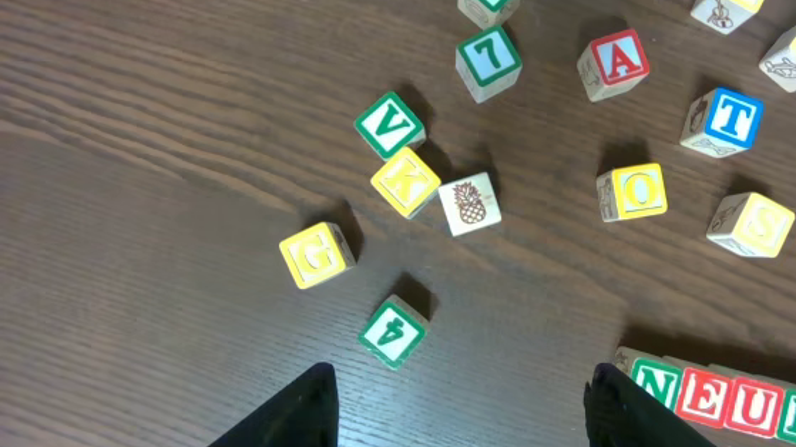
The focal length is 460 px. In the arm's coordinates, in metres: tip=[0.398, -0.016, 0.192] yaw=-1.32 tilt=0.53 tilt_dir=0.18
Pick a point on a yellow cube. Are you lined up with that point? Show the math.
Yellow cube: pixel (316, 252)
Where the gripper would land: (443, 302)
Gap right in the picture ≈ -0.073 m
Gap up in the picture ≈ 0.030 m
Picture right, in the arm's axes = (cos(yaw), sin(yaw)) = (cos(-1.32), sin(-1.32)) = (0.248, -0.969)
Picture up, in the arm's axes = (-sin(yaw), cos(yaw)) = (0.969, 0.248)
Move = gap right × picture right + gap up × picture up = -0.073 × (0.248, -0.969) + 0.030 × (0.969, 0.248) = (0.011, 0.078) m
Goal = tip + move = (0.398, -0.016) + (0.011, 0.078) = (0.409, 0.062) m
Length of the move = √(0.011² + 0.078²) = 0.079 m
Lined up (within 0.02 m)? 0.079 ≥ 0.02, so no
